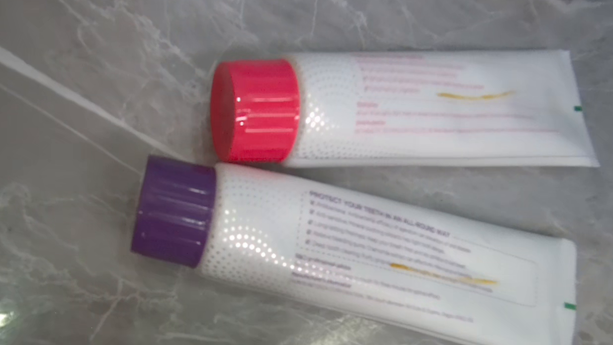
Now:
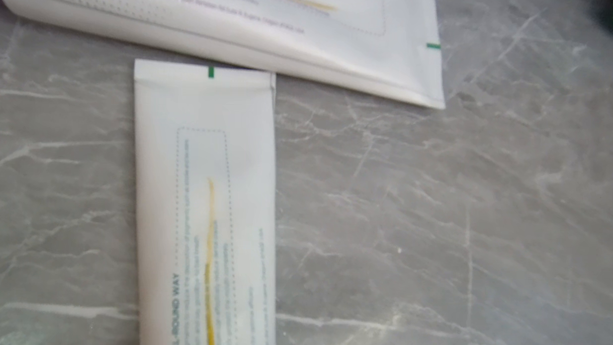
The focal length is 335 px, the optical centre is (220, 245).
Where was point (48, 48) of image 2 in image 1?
[214, 286]
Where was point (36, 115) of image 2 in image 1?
out of view
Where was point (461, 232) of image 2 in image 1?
out of view
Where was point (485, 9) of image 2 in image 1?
[611, 240]
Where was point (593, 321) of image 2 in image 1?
out of view
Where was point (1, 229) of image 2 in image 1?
out of view
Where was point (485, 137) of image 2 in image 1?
out of view
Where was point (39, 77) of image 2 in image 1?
[204, 319]
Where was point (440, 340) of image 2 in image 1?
out of view
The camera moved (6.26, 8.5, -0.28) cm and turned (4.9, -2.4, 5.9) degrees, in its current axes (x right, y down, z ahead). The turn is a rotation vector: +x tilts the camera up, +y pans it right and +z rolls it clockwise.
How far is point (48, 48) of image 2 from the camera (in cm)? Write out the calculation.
Same point in image 1: (214, 286)
Lens distortion: small, but non-square pixels can throw off triangulation
Estimated depth ~ 11.4 cm
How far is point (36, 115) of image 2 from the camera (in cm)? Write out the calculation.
Same point in image 1: out of view, so can't triangulate
Estimated depth ~ 10.9 cm
